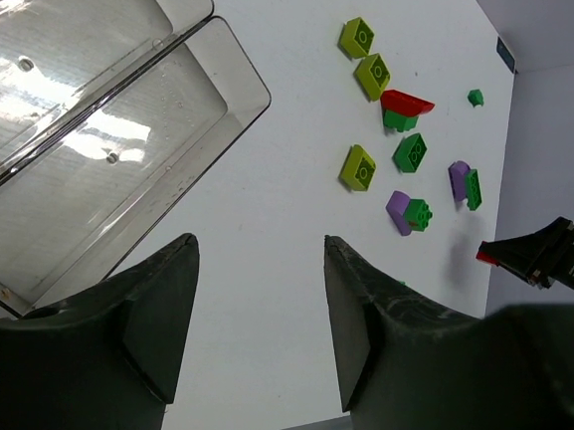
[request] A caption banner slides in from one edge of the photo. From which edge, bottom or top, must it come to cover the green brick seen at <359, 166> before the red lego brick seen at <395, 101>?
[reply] Bottom.
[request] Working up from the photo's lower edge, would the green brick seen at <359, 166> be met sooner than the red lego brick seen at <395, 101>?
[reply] Yes.
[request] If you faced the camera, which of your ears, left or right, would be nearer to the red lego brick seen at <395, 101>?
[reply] Left.
